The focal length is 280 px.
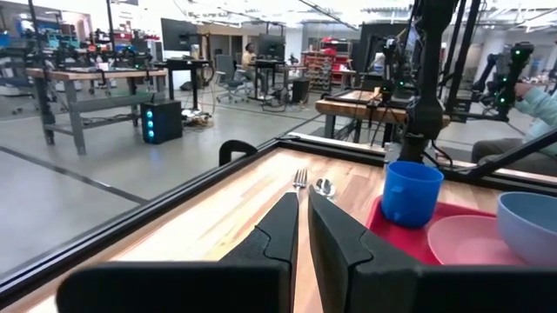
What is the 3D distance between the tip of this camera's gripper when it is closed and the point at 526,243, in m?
0.377

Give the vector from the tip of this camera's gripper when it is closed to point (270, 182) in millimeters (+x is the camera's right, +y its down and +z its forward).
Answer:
(-33, 32, 514)

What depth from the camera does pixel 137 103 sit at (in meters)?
3.480

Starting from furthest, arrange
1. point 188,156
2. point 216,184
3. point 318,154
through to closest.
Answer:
1. point 188,156
2. point 318,154
3. point 216,184

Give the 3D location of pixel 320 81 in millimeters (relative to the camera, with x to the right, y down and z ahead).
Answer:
(706, -1368, 4955)

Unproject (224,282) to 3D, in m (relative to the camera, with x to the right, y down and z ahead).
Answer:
(-0.007, 0.015, 0.034)

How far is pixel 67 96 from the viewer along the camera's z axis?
114.48 inches

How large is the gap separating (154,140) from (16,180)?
138.1 centimetres

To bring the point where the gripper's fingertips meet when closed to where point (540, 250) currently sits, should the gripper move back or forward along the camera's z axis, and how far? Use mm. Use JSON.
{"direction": "forward", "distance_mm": 217}

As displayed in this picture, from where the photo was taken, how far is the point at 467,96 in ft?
6.313

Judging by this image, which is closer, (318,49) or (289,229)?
(289,229)

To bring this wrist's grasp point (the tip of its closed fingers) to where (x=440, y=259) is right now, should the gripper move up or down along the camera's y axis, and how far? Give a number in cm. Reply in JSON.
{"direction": "down", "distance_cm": 11.9}

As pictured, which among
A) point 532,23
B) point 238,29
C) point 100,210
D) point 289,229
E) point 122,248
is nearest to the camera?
point 289,229

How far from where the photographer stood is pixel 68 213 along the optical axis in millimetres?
2005

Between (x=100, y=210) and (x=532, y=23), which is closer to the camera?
(x=100, y=210)

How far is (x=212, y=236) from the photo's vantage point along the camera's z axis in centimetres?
42.2

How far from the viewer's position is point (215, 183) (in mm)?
595

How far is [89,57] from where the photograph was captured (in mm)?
3042

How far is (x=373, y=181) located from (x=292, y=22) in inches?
201.76

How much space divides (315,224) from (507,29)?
18.087 ft

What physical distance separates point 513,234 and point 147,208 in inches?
20.69

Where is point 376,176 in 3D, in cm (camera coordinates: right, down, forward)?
(23.6, 4.4, 69.2)

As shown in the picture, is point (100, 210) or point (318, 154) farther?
point (100, 210)

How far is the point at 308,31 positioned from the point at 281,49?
691mm

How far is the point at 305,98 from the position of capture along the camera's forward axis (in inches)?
195.21

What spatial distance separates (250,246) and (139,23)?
565.7 cm

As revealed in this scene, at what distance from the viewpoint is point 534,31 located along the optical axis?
13.087 ft
